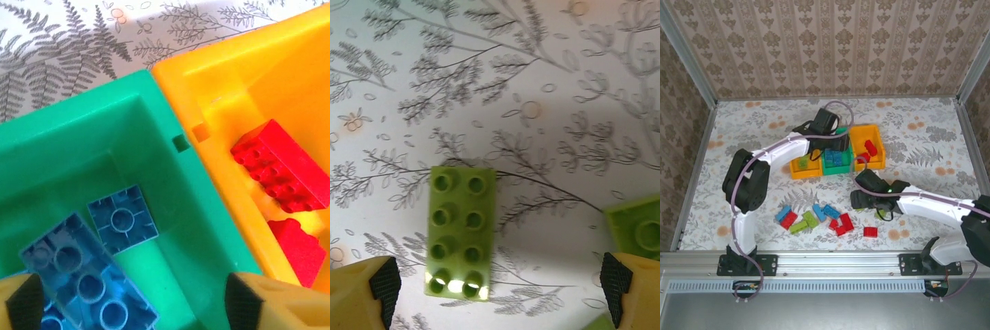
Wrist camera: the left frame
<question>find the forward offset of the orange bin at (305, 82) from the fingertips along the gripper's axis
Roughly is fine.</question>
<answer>Roughly 12 cm ahead of the tips.</answer>
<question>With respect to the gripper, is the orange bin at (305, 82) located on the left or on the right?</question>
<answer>That's right.</answer>
